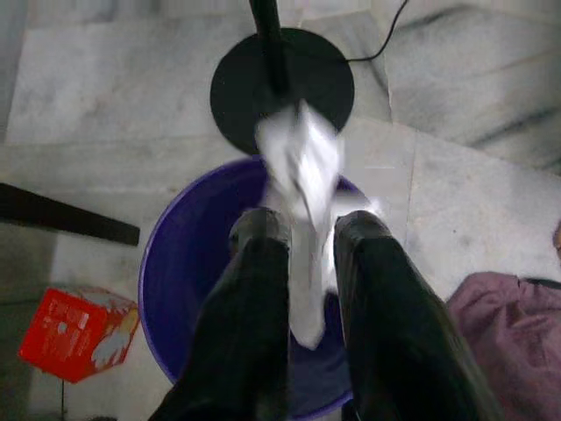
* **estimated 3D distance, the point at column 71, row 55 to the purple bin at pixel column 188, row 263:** 25.2 in
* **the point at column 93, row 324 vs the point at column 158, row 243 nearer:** the point at column 158, row 243
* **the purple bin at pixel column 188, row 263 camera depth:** 17.1 in
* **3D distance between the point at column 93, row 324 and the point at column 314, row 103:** 20.8 in
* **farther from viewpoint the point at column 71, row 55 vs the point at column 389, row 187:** the point at column 71, row 55
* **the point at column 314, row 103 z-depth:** 26.1 in
